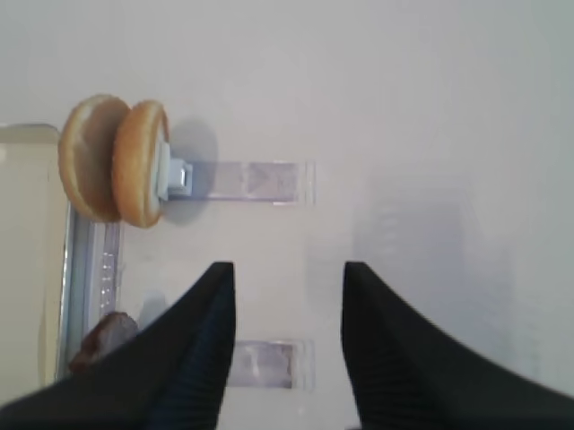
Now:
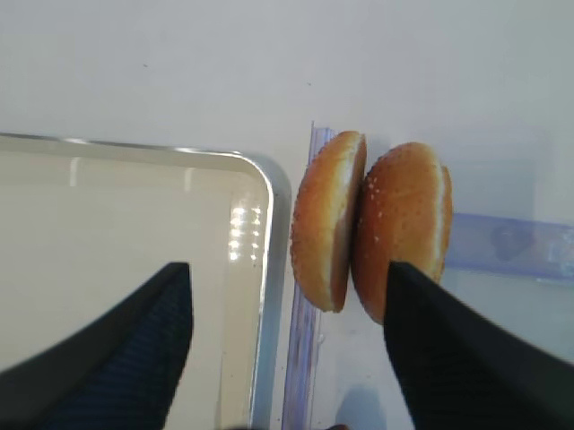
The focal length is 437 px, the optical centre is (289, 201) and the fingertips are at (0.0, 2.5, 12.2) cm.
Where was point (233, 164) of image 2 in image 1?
[48, 134]
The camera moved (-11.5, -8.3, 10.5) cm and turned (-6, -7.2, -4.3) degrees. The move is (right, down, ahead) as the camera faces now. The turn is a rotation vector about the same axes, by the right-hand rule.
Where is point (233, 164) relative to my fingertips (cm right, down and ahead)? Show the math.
Match in image 1: (48, 134)
Lens distortion: small
With the camera's turn undone = (48, 134) rotated by (6, 7.2, 4.3) degrees = (118, 76)
Shift in x = 118 - 233 = -115 px
Pixels from centre = 118 - 289 = -171 px
Depth = (focal length * move right - pixels from centre * move ahead) / shift = (437 * (-11.5) - (-171) * 10.5) / (-115) = (-5025.5 - (-1795.5)) / (-115) = -3230 / (-115) = 28.1 cm
Right of the camera = (x - centre x) * depth / focal length = (233 - 289) * 28.1 / 437 = -3.6 cm
Down from the camera = (y - centre y) * depth / focal length = (164 - 201) * 28.1 / 437 = -2.4 cm
Offset = (right, down, depth) - fingertips = (-3.6, -2.4, 28.1) - (0.0, 2.5, 12.2) = (-3.6, -4.9, 15.9) cm
Would closing now pinch that exact spot? no
